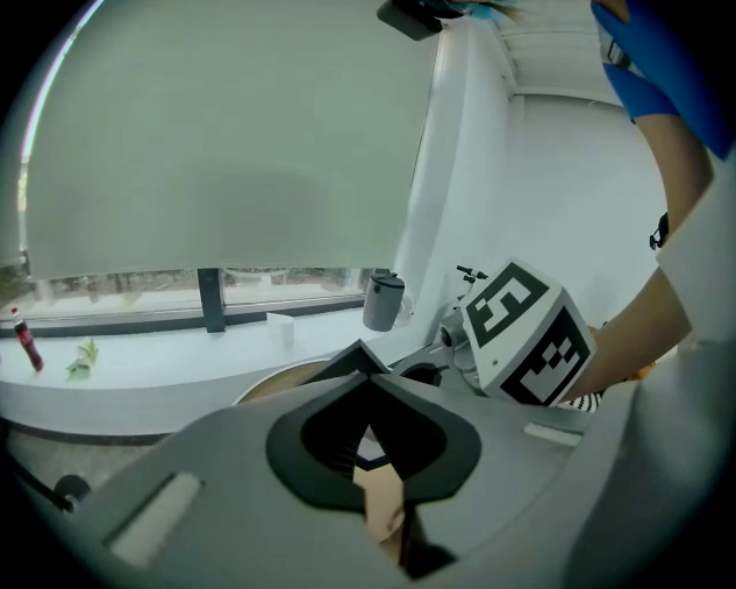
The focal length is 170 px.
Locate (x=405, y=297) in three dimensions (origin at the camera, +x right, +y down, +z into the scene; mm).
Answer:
(228, 18, 1058)

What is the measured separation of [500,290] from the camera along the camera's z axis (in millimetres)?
103

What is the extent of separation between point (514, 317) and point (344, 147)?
858mm

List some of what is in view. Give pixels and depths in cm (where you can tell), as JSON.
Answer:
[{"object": "grey flask", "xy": [385, 302], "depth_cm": 92.1}, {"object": "round wooden table", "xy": [271, 389]}]

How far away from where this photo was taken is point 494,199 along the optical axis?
1239mm

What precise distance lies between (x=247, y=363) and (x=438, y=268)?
1108 millimetres

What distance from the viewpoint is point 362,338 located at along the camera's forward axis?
2.875 feet

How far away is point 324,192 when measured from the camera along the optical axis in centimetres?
65.9

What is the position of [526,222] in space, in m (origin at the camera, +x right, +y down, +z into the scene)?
(1.485, -0.666, 1.233)

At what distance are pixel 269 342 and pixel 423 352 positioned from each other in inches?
28.00

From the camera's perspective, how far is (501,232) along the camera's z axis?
1400mm

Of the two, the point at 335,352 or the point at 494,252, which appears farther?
the point at 494,252

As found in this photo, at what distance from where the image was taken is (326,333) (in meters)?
0.842

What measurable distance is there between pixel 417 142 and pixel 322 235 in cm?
82.0

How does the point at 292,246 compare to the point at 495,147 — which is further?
the point at 495,147

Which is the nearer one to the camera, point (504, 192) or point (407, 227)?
point (407, 227)

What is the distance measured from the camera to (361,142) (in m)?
0.644

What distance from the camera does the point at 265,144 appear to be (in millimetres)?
444
